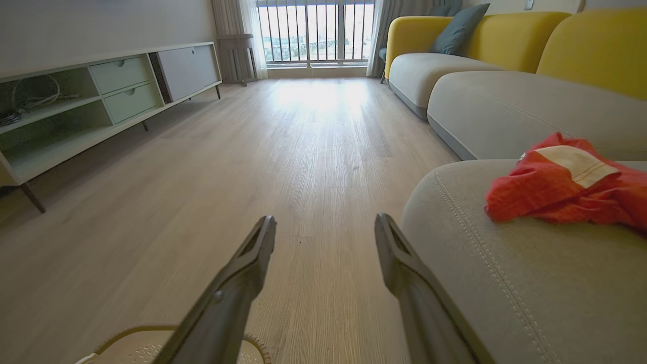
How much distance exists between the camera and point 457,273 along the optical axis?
312mm

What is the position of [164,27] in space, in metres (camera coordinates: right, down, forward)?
(-1.428, -1.392, 2.200)

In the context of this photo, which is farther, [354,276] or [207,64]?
[207,64]

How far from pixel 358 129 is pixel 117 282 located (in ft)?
4.531

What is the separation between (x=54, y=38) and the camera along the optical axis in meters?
1.303

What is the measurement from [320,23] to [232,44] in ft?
4.070

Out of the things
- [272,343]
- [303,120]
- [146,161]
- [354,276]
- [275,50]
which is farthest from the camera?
[275,50]

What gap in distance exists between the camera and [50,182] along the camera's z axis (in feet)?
3.875

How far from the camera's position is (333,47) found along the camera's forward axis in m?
3.530

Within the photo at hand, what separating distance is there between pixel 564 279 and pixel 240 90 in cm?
308.6

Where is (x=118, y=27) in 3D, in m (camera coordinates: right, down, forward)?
(-1.470, -1.108, 1.729)

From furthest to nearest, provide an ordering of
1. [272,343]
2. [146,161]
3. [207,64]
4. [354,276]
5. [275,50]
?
1. [275,50]
2. [207,64]
3. [146,161]
4. [354,276]
5. [272,343]

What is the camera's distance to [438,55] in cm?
196.9

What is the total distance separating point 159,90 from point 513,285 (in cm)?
197.4

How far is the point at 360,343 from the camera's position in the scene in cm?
51.9

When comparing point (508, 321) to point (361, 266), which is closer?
point (508, 321)

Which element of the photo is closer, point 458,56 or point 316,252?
point 316,252

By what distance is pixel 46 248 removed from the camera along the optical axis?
2.608ft

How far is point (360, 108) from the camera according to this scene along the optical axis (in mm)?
2036

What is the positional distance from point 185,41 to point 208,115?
1.077 meters

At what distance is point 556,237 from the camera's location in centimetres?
26.4

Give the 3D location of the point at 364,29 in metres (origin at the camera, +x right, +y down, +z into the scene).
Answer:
(0.580, -2.097, 3.417)

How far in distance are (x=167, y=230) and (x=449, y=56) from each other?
2123 millimetres
